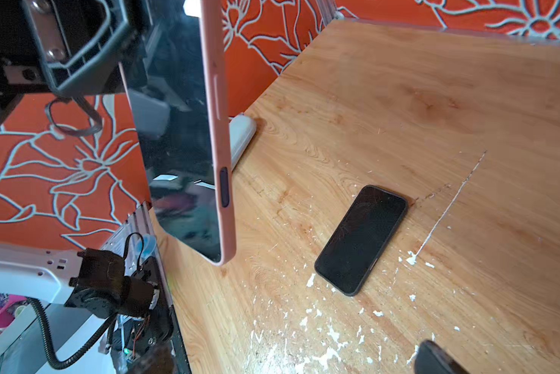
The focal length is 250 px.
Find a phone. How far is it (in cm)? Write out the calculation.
Location: (360, 239)
Opposite edges: (332, 284), (388, 191)
Size in pixels = √((388 - 332)² + (284 - 191)²) = 109 px
Physical size ≈ 15.1 cm
Depth = focal length × physical size / size in pixels = 250 × 15.1 / 109 = 34.6 cm
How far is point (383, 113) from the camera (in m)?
0.46
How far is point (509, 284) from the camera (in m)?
0.27
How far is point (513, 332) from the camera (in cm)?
25.1
